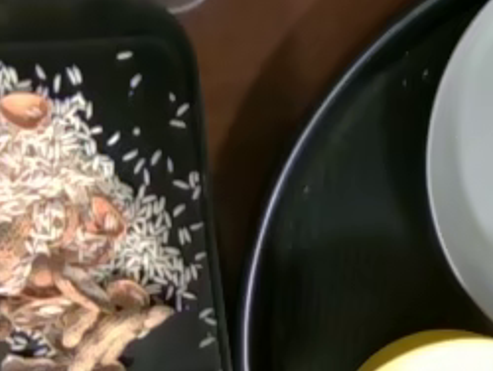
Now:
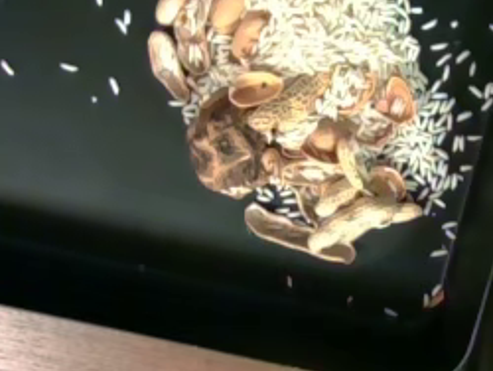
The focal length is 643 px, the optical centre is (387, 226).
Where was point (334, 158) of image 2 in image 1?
[57, 291]
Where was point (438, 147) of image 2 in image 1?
[166, 245]
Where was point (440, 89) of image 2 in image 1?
[147, 193]
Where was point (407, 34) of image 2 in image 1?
[95, 154]
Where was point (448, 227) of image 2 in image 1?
[206, 315]
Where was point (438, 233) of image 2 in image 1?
[199, 323]
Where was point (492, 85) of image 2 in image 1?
[194, 174]
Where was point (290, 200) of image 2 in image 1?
[42, 340]
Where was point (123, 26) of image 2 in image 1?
out of view
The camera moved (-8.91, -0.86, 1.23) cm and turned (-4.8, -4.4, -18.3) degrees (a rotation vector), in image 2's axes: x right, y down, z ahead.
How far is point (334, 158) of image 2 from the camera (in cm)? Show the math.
Match in image 1: (57, 291)
Lens distortion: small
Corrected for the turn = (57, 291) rotated by (4.8, 4.4, 18.3) degrees = (121, 141)
Parallax in x = 121 − 334 = -213 px
Pixels from centre = 121 − 387 = -266 px
Depth = (focal length × move right − pixels from centre × move ahead) ÷ parallax = (643 × (-8.91) − (-266) × 1.23) ÷ (-213) = (-5729.13 − (-327.18)) ÷ (-213) = -5401.95 ÷ (-213) = 25.4 cm
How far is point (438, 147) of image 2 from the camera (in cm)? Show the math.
Match in image 1: (166, 245)
Lens distortion: small
Corrected for the turn = (166, 245) rotated by (4.8, 4.4, 18.3) degrees = (232, 131)
Parallax in x = 232 − 438 = -206 px
Pixels from centre = 232 − 387 = -155 px
Depth = (focal length × move right − pixels from centre × move ahead) ÷ parallax = (643 × (-8.91) − (-155) × 1.23) ÷ (-206) = (-5729.13 − (-190.65)) ÷ (-206) = -5538.48 ÷ (-206) = 26.9 cm
